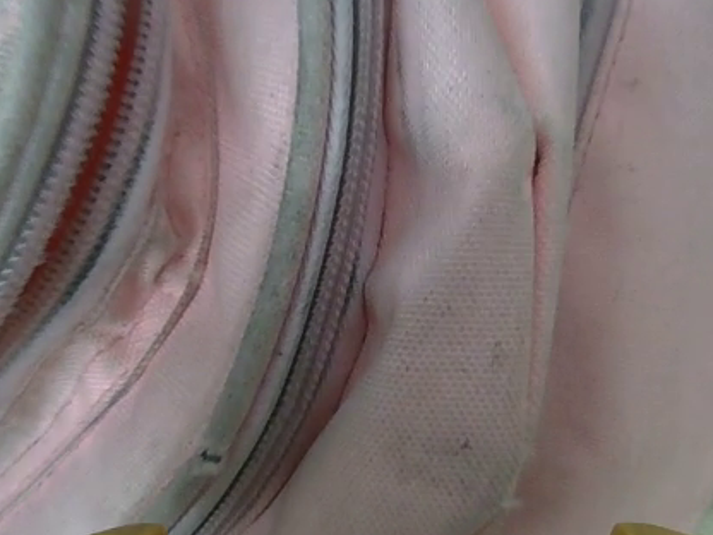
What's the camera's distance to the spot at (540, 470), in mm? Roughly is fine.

About 127mm

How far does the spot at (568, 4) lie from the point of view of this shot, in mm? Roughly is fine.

About 111mm

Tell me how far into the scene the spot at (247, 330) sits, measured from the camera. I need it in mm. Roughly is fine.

About 113mm

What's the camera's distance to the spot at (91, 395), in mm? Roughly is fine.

About 125mm

